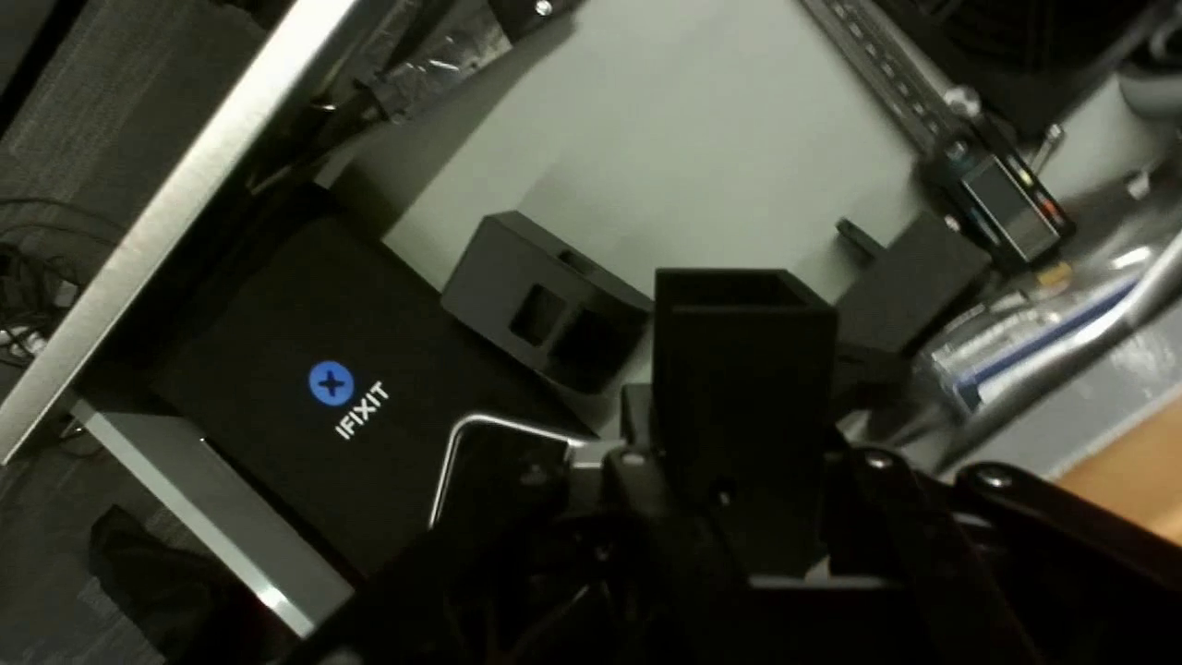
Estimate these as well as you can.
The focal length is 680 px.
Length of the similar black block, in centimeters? about 8 cm
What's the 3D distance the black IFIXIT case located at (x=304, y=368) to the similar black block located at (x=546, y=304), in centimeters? about 12 cm
